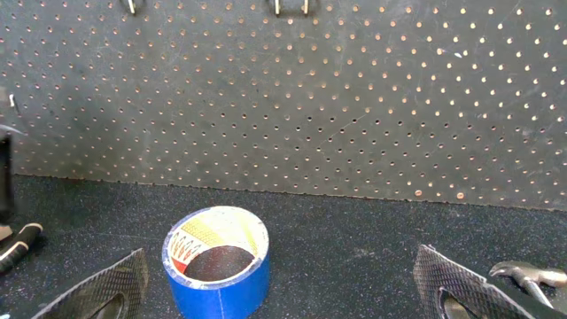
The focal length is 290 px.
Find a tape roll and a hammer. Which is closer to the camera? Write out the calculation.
Tape roll: pixel (215, 256), depth ~ 29.3 cm
Hammer: pixel (526, 274), depth ~ 25.8 cm
Comparison: 25.8 < 29.3
Closer: hammer
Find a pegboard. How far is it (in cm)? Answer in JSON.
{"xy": [373, 98], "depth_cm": 31.9}
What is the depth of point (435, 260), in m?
0.087
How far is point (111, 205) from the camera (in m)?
0.362
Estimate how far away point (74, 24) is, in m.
0.323
